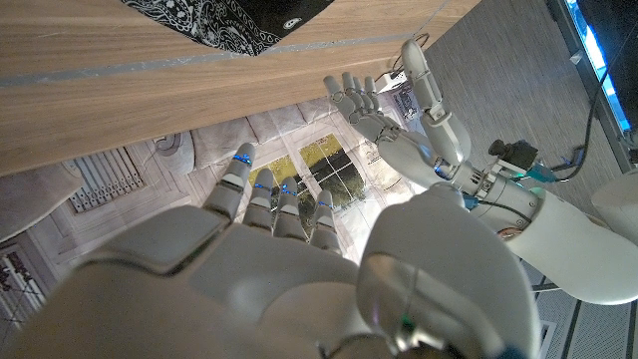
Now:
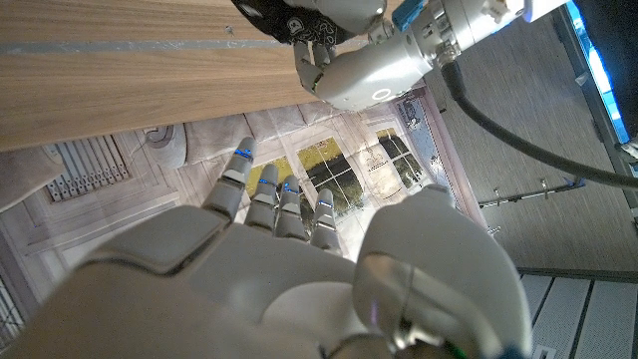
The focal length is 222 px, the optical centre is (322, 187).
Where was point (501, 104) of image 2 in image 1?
[497, 86]
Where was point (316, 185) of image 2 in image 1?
[319, 181]
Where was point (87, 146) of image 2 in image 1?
[102, 158]
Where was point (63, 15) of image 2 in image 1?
[85, 45]
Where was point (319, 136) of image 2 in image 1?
[319, 133]
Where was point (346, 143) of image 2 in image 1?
[345, 138]
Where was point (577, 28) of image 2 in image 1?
[569, 2]
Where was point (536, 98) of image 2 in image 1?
[532, 78]
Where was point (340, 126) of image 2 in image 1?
[339, 121]
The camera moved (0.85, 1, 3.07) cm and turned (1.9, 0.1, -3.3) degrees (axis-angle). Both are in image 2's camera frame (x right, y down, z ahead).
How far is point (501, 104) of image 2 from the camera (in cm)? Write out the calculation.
Match in image 1: (497, 86)
Lens distortion: small, but non-square pixels can throw off triangulation
Depth by eye ≈ 168.0 cm
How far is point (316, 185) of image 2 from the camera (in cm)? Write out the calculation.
Match in image 1: (319, 181)
Lens distortion: small
With the camera's turn undone = (319, 181) rotated by (-1.9, -0.1, 3.3) degrees = (319, 188)
Shift in x = 319 − 316 = 3 px, too small to triangulate
Depth by eye ≈ 71.0 cm
